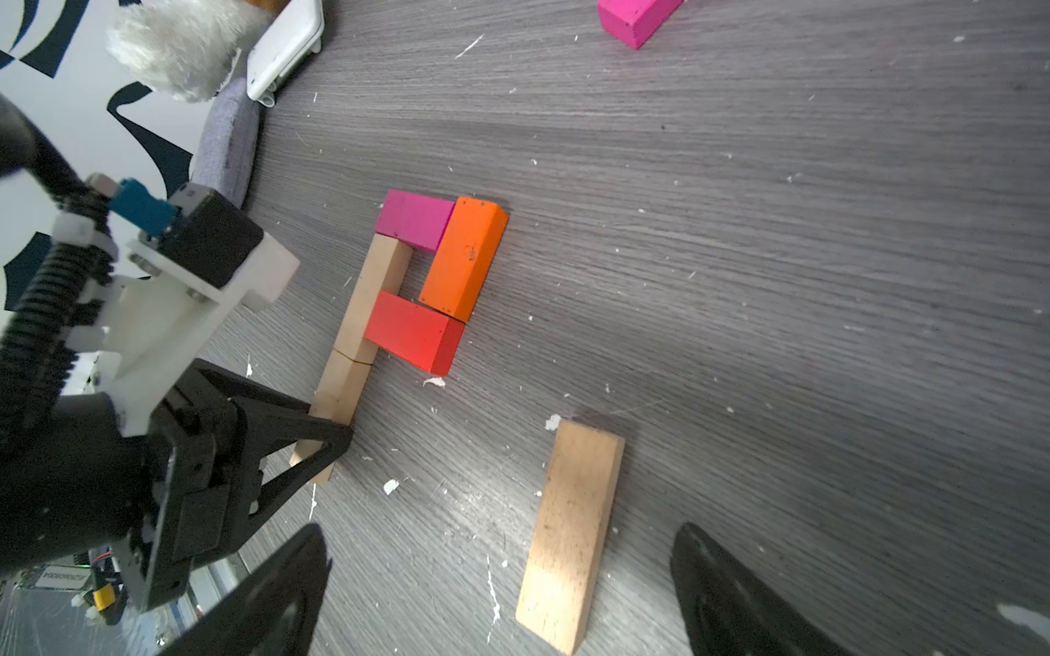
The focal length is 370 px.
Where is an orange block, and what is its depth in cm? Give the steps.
Position in the image: (466, 258)
Endpoints: (442, 313), (486, 201)
Size in the image = √((486 - 442)² + (313 - 201)²) = 120 px
True size ≈ 6.0 cm
Distance = focal length · true size / size in the image = 370 · 6.0 / 120 = 18.5 cm
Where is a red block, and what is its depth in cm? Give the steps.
Position in the image: (414, 335)
Endpoints: (402, 358), (425, 306)
Size in the image = √((425 - 402)² + (358 - 306)²) = 57 px
True size ≈ 3.0 cm
Distance = focal length · true size / size in the image = 370 · 3.0 / 57 = 19.5 cm
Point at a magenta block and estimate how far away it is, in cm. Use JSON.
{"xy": [417, 218], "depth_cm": 22.0}
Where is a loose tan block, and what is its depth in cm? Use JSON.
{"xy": [574, 528], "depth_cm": 13.8}
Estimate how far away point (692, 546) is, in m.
0.087
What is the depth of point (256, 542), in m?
0.258
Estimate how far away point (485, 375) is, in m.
0.191
